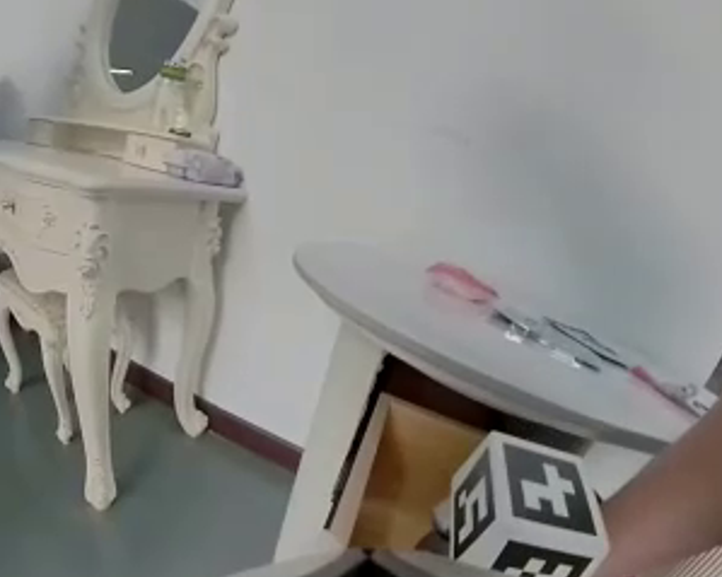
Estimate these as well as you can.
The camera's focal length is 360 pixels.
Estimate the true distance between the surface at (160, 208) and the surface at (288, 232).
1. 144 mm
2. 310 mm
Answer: 2
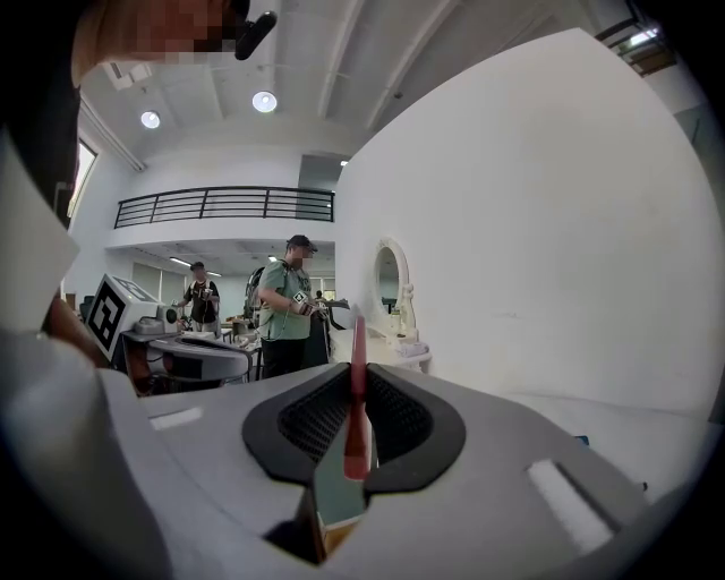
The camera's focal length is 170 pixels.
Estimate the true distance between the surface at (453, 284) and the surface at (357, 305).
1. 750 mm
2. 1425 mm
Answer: 2
